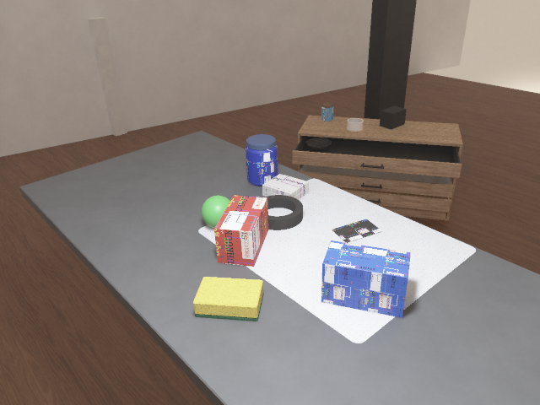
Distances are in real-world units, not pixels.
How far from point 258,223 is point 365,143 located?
1.90 meters

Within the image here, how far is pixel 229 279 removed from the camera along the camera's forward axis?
0.74m

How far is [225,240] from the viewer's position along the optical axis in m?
0.80

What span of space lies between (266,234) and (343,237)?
0.15m

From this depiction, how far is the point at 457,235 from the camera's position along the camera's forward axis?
2454 millimetres

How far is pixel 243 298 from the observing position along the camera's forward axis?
2.301 ft

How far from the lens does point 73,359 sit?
5.875 ft

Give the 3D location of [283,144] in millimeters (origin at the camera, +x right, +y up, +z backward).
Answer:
(112, 463, -3656)

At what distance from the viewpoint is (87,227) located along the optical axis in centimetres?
95.6

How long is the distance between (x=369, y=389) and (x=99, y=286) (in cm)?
185.4

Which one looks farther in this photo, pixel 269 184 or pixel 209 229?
pixel 269 184

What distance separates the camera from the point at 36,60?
3464 millimetres

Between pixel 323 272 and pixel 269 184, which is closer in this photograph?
pixel 323 272

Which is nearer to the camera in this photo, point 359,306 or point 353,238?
point 359,306

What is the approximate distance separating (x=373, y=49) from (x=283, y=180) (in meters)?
2.22

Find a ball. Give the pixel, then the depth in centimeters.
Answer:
(213, 209), 89.4 centimeters

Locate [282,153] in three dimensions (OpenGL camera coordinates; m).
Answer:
(0.094, 0.372, -3.494)

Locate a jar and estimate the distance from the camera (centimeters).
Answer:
(261, 159), 105.3 centimeters

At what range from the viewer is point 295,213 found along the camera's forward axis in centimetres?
93.2
